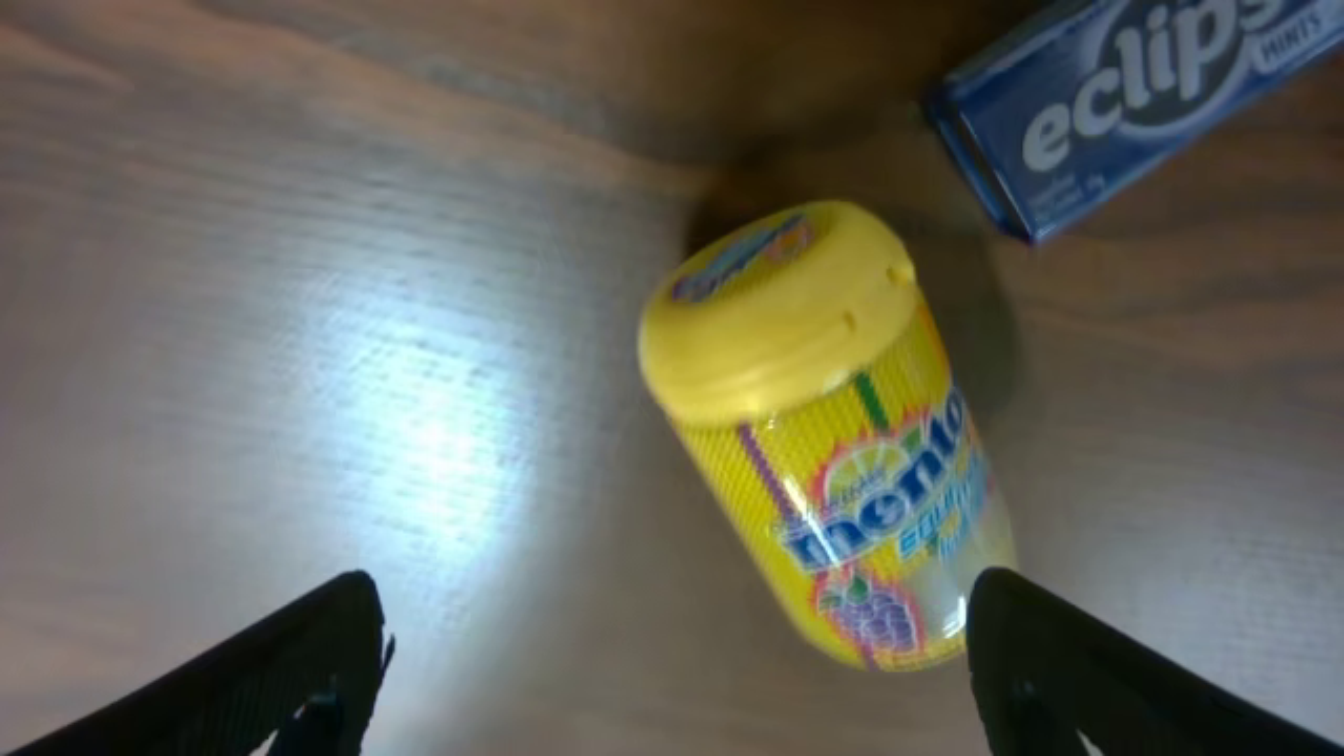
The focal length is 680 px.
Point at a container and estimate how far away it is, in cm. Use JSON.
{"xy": [794, 368], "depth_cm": 12.1}
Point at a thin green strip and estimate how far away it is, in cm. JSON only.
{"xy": [866, 389], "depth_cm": 12.2}
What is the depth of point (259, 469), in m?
0.191
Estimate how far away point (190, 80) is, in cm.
15.0
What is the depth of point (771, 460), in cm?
12.9
